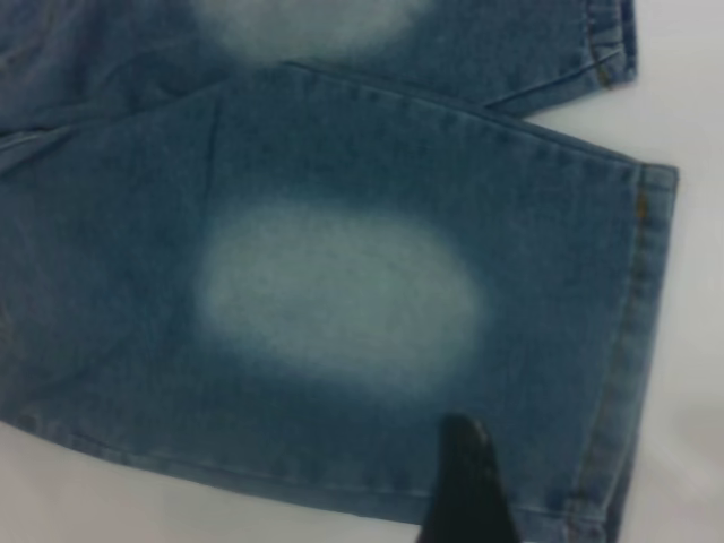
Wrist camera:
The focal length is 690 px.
Q1. Find the distance between the spot at [548, 149] and the camera.
A1. The distance between the lens and the spot at [548, 149] is 35.7 cm.

Q2. Find the distance between the spot at [472, 218] and the camera.
A2. The distance between the lens and the spot at [472, 218] is 36.3 cm.

Q3. Find the distance between the spot at [342, 518] and the camera.
A3. The distance between the lens and the spot at [342, 518] is 36.4 cm.

Q4. Find the distance between the spot at [574, 403] and the camera.
A4. The distance between the lens and the spot at [574, 403] is 33.4 cm.

Q5. Find the distance between the spot at [218, 330] and the camera.
A5. The distance between the lens and the spot at [218, 330] is 39.7 cm.

Q6. Find the distance between the spot at [256, 121] and the camera.
A6. The distance between the lens and the spot at [256, 121] is 41.2 cm.

